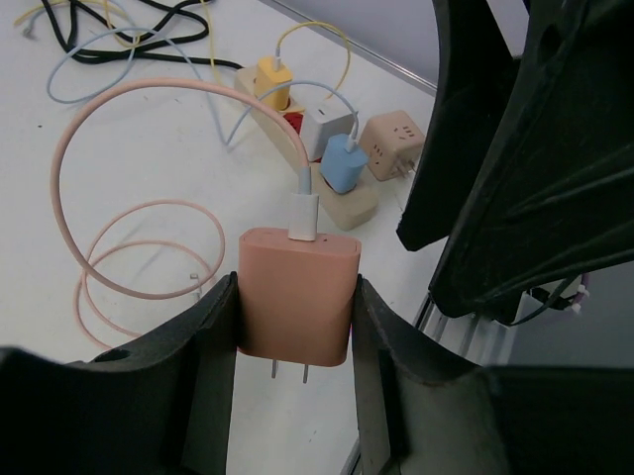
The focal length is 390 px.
How far are the spot at (40, 112) and the spot at (131, 124) from each other?
[A] 0.9 inches [B] 3.8 inches [C] 0.5 inches [D] 1.9 inches

[B] 3.8 inches

I want to know how far the spot at (131, 124) is from the camera.
[A] 56.1 inches [B] 31.3 inches [C] 17.5 inches [D] 9.8 inches

[C] 17.5 inches

Is the spot at (326, 442) nearer to the camera than the spot at (101, 29), or the other way round?
[A] the spot at (101, 29) [B] the spot at (326, 442)

[B] the spot at (326, 442)

So how far away from us is the spot at (28, 241) in this picture?
[A] 8.5 inches [B] 5.2 inches [C] 13.8 inches

[C] 13.8 inches

Work out how far the spot at (203, 77) is from the camera's viewpoint.
[A] 10.9 inches [B] 20.0 inches

[B] 20.0 inches

What's the 3D distance the spot at (101, 29) to the spot at (203, 77)?
[A] 11.6 inches [B] 21.9 inches [C] 6.1 inches [D] 41.3 inches

[C] 6.1 inches

